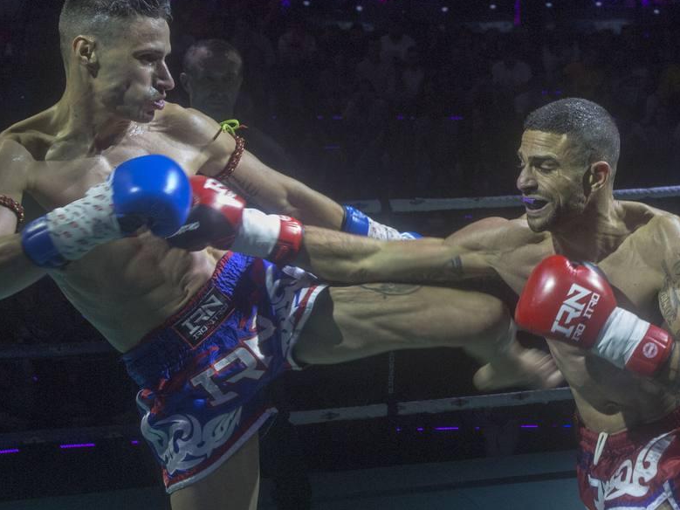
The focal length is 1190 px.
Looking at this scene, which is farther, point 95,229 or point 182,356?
point 182,356

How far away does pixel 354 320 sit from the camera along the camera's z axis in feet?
8.55

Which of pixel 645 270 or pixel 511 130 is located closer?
pixel 645 270

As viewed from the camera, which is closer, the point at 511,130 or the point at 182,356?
the point at 182,356

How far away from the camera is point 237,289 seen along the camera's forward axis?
8.74ft

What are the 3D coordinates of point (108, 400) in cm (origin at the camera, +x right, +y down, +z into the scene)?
(-99, 62, 511)

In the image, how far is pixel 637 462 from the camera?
239 cm

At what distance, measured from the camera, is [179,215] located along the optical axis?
85.5 inches

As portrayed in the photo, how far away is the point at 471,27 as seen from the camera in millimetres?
10406

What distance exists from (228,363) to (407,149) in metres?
5.11

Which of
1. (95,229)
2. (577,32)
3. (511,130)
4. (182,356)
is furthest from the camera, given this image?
(577,32)

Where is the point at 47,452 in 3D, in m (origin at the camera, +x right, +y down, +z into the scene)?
(-1.21, 0.82, 4.96)

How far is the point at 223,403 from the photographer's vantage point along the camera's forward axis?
259 centimetres

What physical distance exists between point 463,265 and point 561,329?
459mm

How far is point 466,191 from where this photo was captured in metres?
7.42

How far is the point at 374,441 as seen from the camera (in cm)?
516

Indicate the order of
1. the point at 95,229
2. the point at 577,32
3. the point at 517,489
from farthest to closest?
the point at 577,32
the point at 517,489
the point at 95,229

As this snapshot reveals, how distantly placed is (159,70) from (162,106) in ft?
0.43

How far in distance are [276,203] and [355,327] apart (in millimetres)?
477

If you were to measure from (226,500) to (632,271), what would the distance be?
3.30 ft

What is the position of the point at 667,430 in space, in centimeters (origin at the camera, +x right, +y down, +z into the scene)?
(68, 36, 243)

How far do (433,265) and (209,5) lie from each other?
19.1ft

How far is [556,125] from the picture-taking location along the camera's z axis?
2477 millimetres
